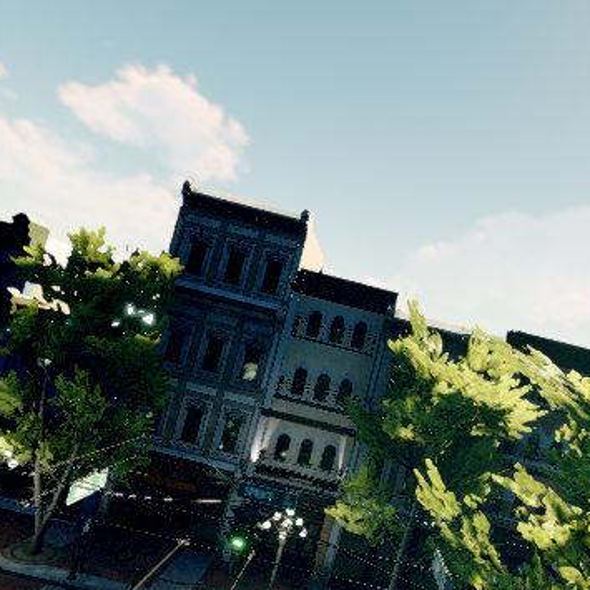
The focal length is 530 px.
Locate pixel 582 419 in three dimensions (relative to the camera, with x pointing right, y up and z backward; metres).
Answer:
(2.80, -1.22, -4.70)

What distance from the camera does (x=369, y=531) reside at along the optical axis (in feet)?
50.9

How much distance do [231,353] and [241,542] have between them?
11.3m

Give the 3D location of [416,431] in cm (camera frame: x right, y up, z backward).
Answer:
(393, -440, -1627)

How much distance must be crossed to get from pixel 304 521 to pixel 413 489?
466 cm

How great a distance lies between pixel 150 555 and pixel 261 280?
1153cm

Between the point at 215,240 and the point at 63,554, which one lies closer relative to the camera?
the point at 63,554

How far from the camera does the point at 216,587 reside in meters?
18.9

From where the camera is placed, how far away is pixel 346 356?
873 inches

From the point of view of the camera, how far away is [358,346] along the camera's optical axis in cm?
2232

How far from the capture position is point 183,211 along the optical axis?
23.6 meters

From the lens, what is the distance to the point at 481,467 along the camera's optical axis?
56.4 ft

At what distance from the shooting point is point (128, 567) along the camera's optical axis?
63.5 ft

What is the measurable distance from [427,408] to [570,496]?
10240 millimetres

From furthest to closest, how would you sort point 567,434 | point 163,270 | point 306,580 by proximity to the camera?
1. point 306,580
2. point 163,270
3. point 567,434

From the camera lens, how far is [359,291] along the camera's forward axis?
22.4 m

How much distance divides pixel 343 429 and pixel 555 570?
10658mm

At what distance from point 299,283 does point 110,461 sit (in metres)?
9.61

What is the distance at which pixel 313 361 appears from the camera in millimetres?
22322

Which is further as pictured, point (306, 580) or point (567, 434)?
point (306, 580)

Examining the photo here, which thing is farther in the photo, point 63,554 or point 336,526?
point 336,526

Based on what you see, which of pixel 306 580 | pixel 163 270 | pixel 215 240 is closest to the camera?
pixel 163 270

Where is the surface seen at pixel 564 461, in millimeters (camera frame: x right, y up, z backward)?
(3005, -1863, -5371)
